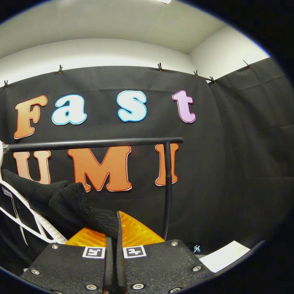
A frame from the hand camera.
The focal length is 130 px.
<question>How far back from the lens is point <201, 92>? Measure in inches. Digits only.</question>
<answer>38.3</answer>
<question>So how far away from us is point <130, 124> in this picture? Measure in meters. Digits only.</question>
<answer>0.766</answer>
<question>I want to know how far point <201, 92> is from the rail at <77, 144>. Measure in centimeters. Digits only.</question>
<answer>111.2</answer>
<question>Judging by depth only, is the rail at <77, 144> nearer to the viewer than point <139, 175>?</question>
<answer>yes</answer>
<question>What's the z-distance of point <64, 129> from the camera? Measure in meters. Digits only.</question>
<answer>0.664</answer>
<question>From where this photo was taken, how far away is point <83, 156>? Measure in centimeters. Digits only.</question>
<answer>67.0</answer>
